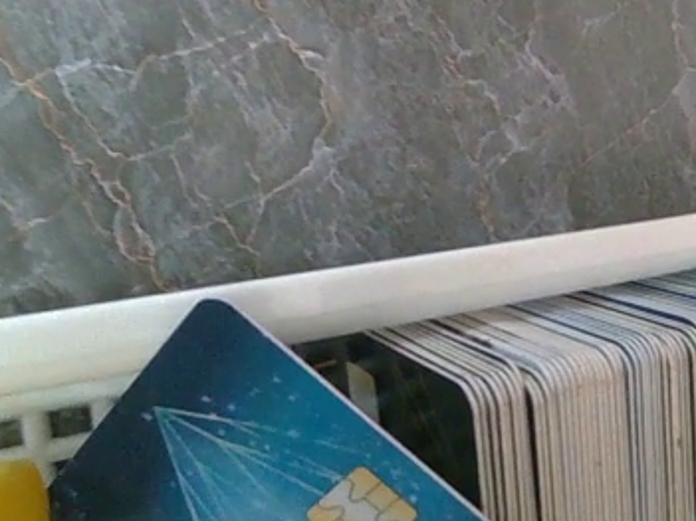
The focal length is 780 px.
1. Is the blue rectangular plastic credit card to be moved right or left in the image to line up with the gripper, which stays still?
right
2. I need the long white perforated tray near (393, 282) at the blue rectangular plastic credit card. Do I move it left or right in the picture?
left
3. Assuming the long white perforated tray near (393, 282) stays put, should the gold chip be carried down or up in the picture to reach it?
up
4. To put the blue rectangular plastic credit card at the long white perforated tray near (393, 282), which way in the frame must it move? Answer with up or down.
up
